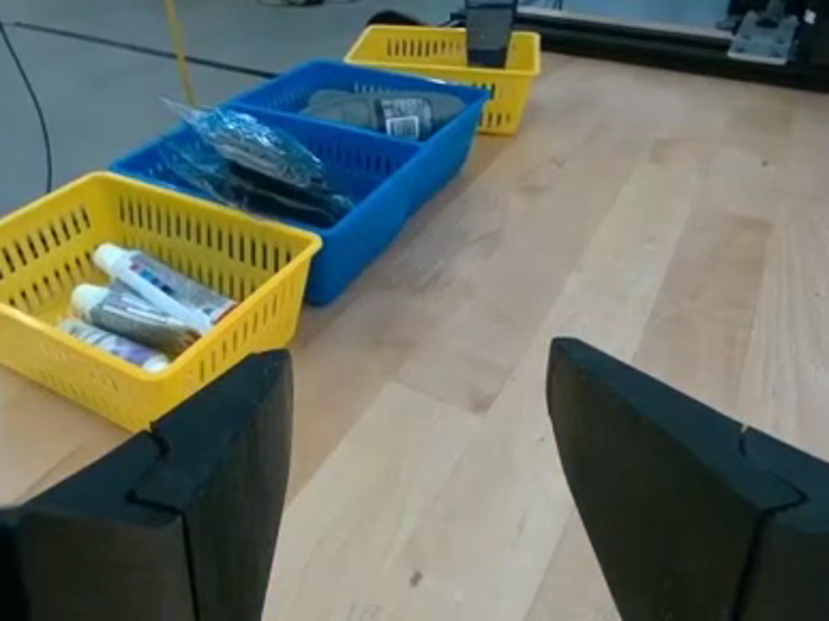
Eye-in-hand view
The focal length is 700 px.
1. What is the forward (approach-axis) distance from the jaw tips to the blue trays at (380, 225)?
about 10.9in
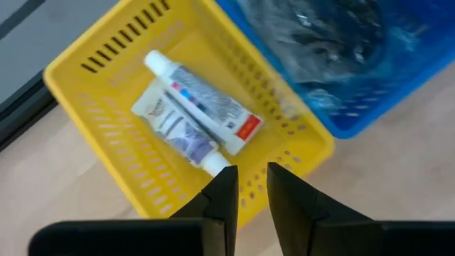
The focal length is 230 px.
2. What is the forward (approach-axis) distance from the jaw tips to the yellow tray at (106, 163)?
about 1.0in
